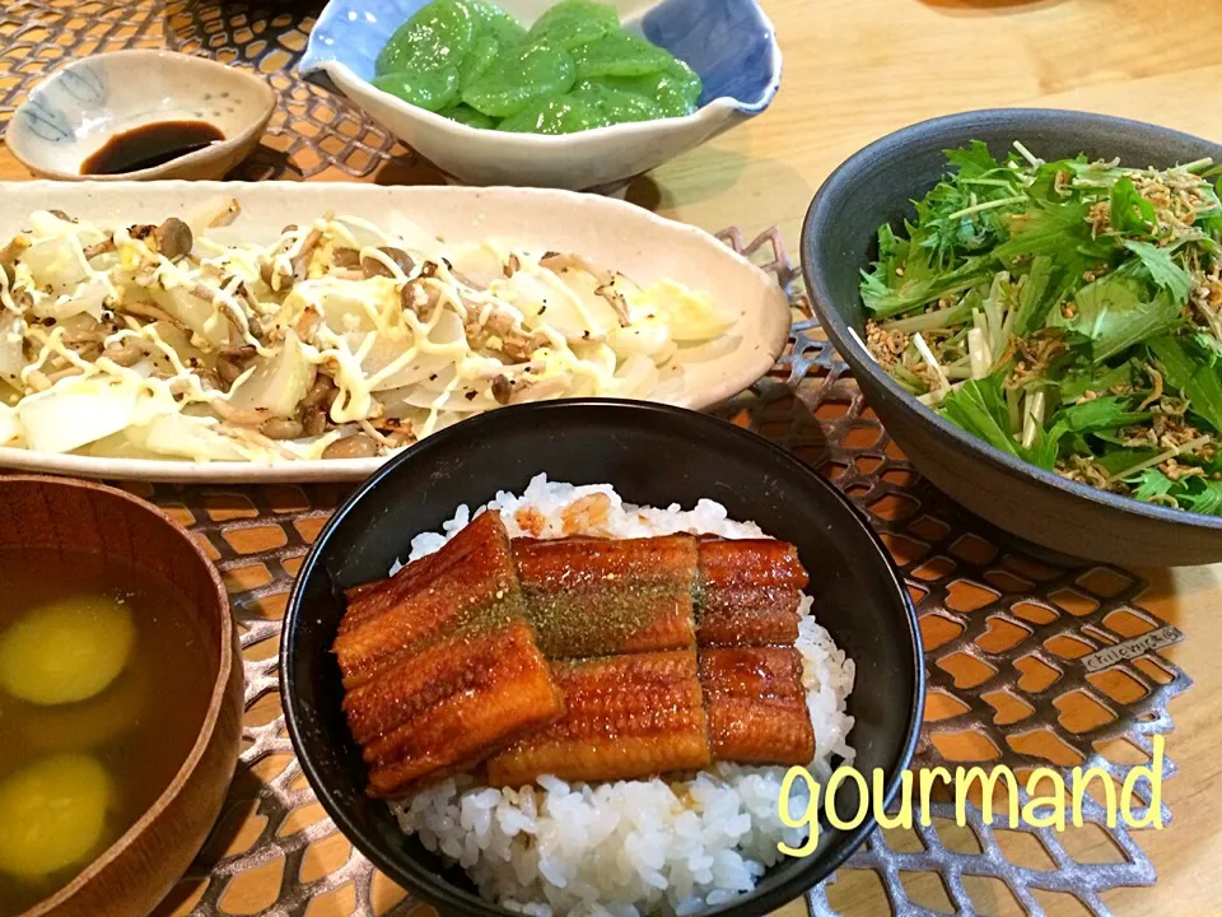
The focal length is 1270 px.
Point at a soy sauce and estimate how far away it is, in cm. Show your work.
Position in the image: (150, 147)
Endpoints: (80, 167), (219, 129)
Size in the image = √((219 - 80)² + (167 - 129)²) = 144 px
True size ≈ 4.8 cm
Distance from the camera = focal length · true size / size in the image = 1270 · 4.8 / 144 = 42.3 cm
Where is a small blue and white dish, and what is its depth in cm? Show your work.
Position in the image: (135, 107)
Endpoints: (10, 122), (275, 102)
Size in the image = √((275 - 10)² + (122 - 102)²) = 266 px
True size ≈ 9.0 cm
Distance from the camera = focal length · true size / size in the image = 1270 · 9.0 / 266 = 43.0 cm
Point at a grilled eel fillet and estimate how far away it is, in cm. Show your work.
Position in the image: (443, 662)
Endpoints: (392, 797), (497, 515)
Size in the image = √((497 - 392)² + (797 - 515)²) = 301 px
True size ≈ 6.2 cm
Distance from the camera = focal length · true size / size in the image = 1270 · 6.2 / 301 = 26.2 cm
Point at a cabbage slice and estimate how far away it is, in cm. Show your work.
Position in the image: (77, 413)
Endpoints: (23, 429), (138, 395)
Size in the image = √((138 - 23)² + (429 - 395)²) = 120 px
True size ≈ 3.2 cm
Distance from the camera = focal length · true size / size in the image = 1270 · 3.2 / 120 = 33.9 cm
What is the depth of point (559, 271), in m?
0.373
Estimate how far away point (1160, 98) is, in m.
0.469
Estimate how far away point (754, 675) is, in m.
0.266
